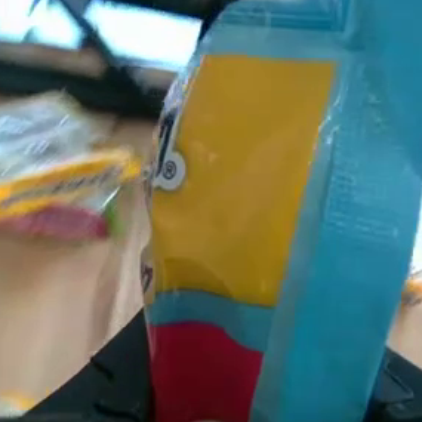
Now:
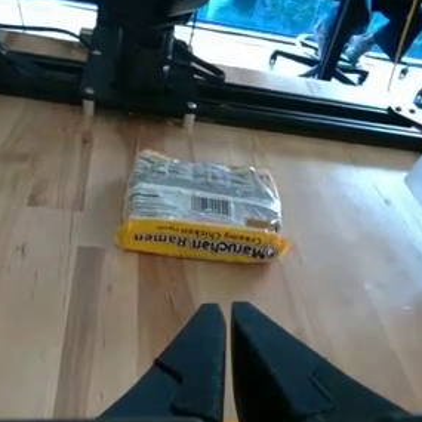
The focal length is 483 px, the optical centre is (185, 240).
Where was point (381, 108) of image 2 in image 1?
out of view
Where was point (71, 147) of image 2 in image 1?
hidden
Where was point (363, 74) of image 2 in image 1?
out of view
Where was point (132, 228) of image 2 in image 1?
hidden
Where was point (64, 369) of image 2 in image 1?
hidden
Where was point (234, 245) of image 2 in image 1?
hidden
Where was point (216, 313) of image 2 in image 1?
on the gripper
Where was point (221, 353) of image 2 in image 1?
on the gripper
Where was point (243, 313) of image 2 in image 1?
on the gripper
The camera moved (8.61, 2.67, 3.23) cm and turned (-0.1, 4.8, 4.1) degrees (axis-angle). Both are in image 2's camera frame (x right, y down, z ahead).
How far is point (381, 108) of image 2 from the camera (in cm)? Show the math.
In image 1: out of view, so can't triangulate
Estimated depth ≈ 61.4 cm
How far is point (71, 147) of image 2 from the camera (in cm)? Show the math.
In image 1: hidden, so can't triangulate
Estimated depth ≈ 44.8 cm
